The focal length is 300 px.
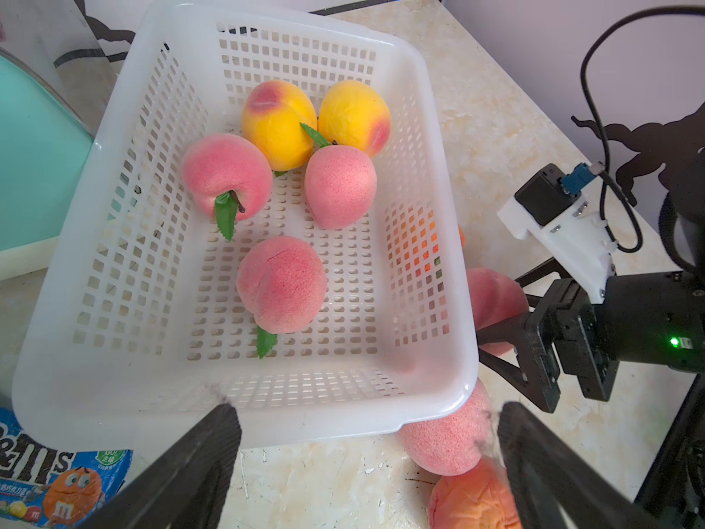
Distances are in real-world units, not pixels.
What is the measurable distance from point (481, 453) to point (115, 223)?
0.30 metres

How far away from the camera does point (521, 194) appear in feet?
0.70

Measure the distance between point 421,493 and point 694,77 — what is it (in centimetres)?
61.8

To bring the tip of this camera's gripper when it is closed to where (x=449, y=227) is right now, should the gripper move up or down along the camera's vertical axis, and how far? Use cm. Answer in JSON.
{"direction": "up", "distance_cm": 7.6}

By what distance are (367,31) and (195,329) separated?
1.071 feet

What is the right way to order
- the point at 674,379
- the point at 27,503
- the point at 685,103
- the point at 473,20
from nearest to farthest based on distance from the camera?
the point at 27,503
the point at 674,379
the point at 685,103
the point at 473,20

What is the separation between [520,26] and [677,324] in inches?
22.92

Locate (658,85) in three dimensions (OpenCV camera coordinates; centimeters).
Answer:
(46.5, -25.4, 41.8)

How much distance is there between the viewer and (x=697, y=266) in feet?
0.52

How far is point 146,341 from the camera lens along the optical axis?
22.8 centimetres

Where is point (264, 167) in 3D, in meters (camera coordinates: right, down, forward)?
(-0.080, -0.084, 0.272)

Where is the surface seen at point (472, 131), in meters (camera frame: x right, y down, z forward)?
(0.183, -0.190, 0.437)

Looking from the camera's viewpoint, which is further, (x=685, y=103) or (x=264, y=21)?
(x=685, y=103)

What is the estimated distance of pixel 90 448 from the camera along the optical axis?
0.497ft

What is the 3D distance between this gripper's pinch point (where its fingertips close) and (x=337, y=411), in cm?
8.7

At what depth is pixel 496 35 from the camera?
55.9 cm

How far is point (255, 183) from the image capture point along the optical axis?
264 mm

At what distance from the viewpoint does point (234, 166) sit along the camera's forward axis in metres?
0.25

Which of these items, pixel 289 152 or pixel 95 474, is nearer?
pixel 95 474

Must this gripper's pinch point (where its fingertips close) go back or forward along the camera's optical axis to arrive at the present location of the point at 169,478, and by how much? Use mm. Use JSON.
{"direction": "back", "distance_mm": 29}

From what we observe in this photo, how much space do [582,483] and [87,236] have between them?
0.25m

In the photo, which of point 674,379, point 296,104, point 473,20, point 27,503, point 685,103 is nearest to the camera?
point 27,503

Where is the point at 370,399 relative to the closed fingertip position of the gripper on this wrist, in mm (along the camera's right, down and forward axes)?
(8, 32, 91)

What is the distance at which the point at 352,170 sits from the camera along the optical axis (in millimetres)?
271

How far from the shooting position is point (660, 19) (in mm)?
385

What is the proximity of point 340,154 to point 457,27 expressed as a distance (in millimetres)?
459
